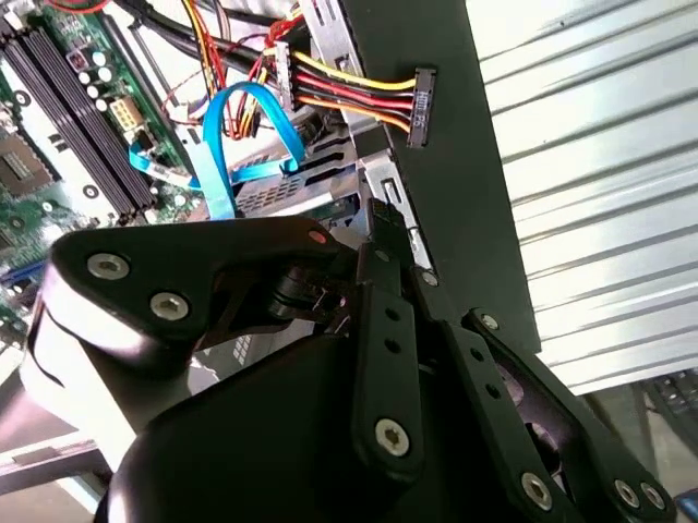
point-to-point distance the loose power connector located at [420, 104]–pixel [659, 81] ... 27.9 centimetres.
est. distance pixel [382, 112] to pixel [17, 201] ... 33.9 centimetres.
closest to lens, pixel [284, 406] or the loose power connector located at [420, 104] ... Pixel [284, 406].
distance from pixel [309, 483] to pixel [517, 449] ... 3.7 centimetres.
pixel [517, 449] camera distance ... 7.4 centimetres.
